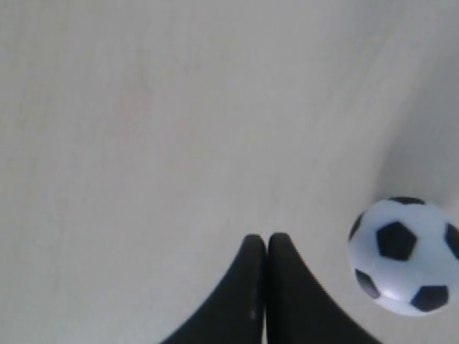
The small black-and-white soccer ball at pixel (409, 255) has a width of 3.2 centimetres.
